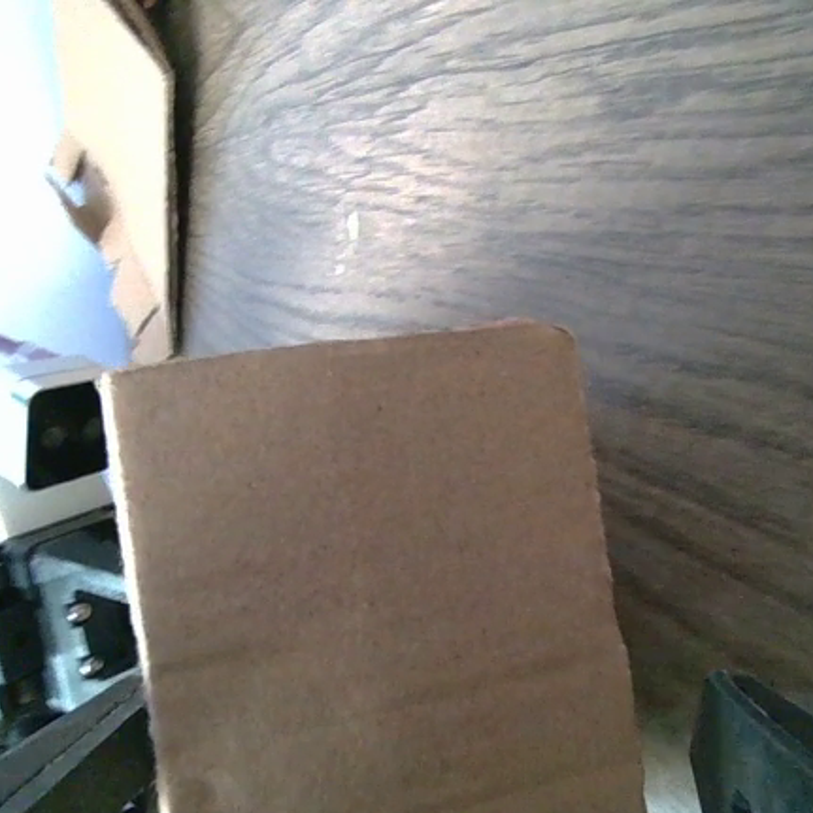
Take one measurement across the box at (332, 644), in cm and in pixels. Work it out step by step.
Actual span ≈ 5.0 cm
Opposite edges: (144, 671), (611, 606)
Apparent span = √((611 − 144)² + (671 − 606)²) = 472 px
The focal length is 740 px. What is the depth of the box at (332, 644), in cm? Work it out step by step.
Depth = focal length × actual span / apparent span = 740 × 5.0 / 472 = 7.8 cm
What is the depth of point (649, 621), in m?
0.15
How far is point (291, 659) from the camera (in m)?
0.07
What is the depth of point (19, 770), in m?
0.07
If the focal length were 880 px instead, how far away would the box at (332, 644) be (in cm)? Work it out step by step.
Depth = focal length × actual span / apparent span = 880 × 5.0 / 472 = 9.3 cm
